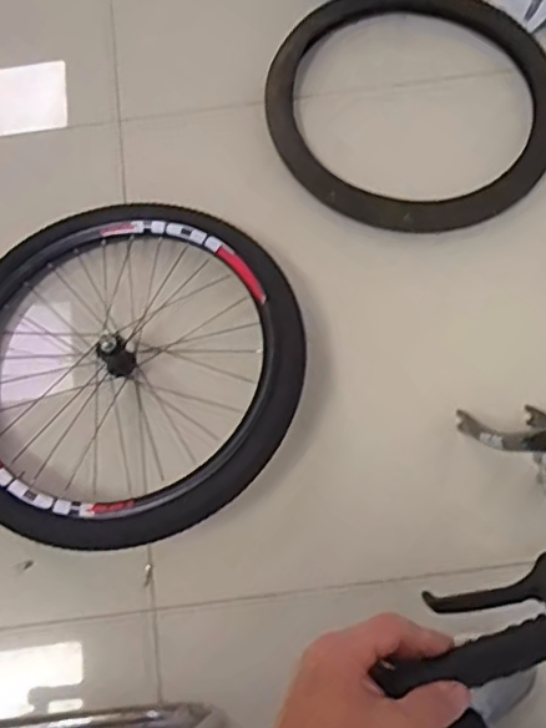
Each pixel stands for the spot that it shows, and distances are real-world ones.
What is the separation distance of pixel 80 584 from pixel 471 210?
815 millimetres

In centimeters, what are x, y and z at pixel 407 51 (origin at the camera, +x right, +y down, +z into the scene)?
(23.4, -54.6, 123.0)

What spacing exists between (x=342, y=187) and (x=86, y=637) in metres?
0.77

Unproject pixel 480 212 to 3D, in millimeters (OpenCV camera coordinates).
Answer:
(331, -242, 1145)

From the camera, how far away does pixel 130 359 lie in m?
1.02

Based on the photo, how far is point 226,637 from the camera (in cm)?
99.7

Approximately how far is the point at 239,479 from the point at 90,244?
1.571 ft

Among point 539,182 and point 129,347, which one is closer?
point 129,347

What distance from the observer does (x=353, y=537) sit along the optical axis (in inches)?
40.76

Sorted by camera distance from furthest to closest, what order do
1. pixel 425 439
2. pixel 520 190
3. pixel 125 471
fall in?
pixel 520 190 → pixel 425 439 → pixel 125 471

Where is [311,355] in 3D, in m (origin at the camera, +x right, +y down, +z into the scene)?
(0.053, -0.012, 1.014)

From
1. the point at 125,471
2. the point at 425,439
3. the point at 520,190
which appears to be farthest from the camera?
the point at 520,190

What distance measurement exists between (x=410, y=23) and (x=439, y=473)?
0.78 m

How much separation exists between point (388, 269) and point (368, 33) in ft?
1.57

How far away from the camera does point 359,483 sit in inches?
41.04

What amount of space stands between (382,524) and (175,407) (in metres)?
0.34

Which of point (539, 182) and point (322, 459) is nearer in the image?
point (322, 459)

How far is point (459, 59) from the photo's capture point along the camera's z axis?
122.0cm

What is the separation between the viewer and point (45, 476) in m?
0.95

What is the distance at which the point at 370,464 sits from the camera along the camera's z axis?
1.04m

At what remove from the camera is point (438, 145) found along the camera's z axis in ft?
3.84

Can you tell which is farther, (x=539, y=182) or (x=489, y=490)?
(x=539, y=182)

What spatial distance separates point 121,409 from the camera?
3.303ft
